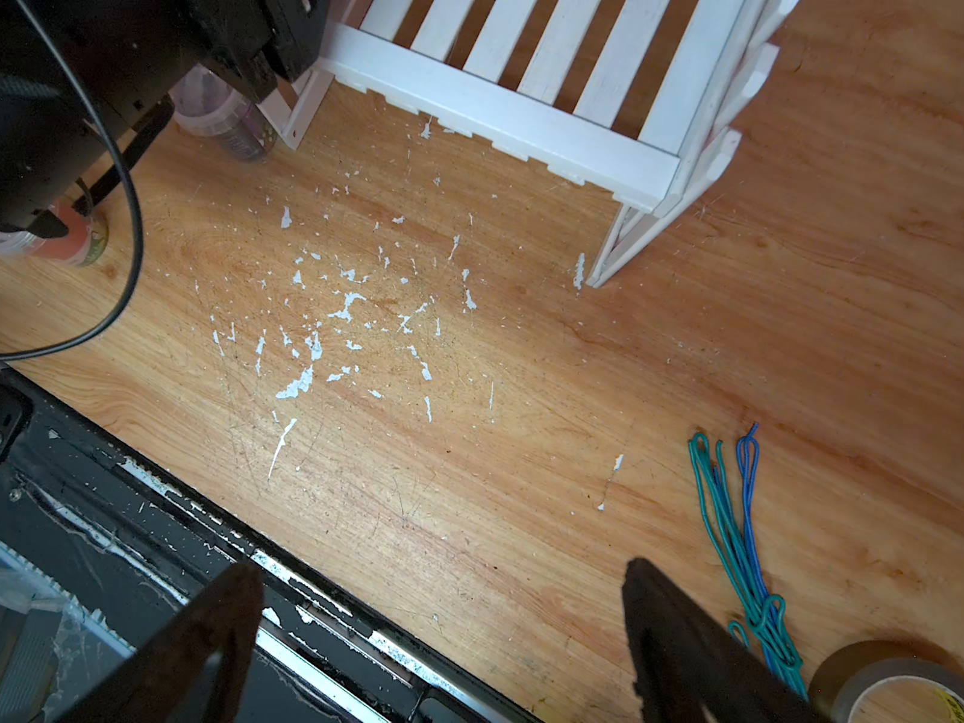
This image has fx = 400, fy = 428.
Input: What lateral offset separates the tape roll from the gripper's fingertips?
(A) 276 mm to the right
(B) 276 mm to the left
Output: A
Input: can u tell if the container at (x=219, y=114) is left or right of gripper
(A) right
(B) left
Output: B
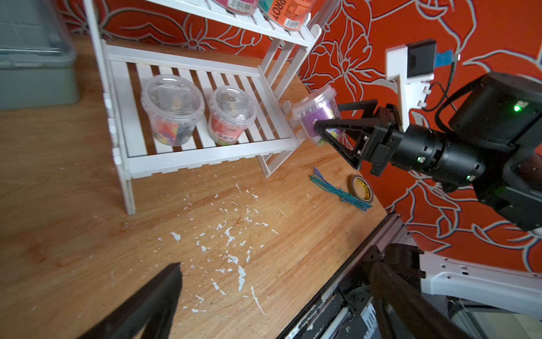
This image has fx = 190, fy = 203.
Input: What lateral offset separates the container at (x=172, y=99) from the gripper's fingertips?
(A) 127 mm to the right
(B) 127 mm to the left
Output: B
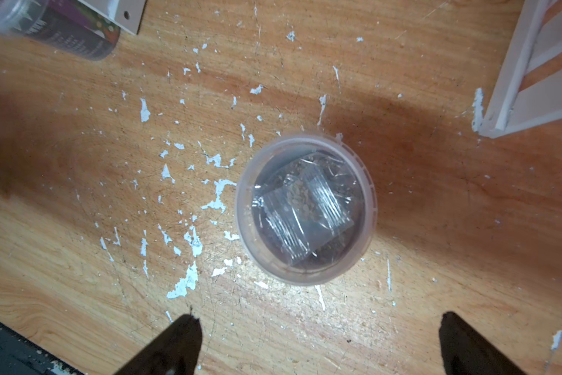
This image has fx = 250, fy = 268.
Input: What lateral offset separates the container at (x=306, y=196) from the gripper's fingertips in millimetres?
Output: 6 mm to the left.
